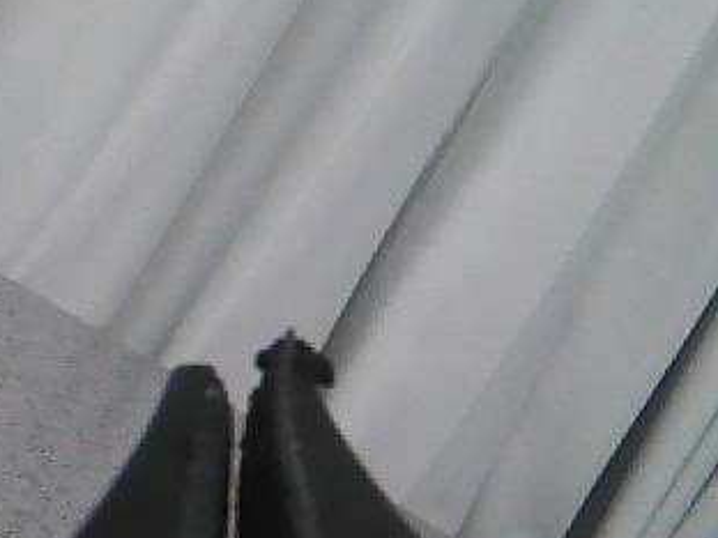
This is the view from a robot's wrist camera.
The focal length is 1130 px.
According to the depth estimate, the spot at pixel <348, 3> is 67.6 centimetres from the camera.
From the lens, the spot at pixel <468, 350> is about 75.4 centimetres away.
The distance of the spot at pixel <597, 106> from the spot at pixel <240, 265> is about 24.6 centimetres.
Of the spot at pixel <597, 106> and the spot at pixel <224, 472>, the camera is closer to the spot at pixel <224, 472>.
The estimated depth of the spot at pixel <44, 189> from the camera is 63.5 centimetres.
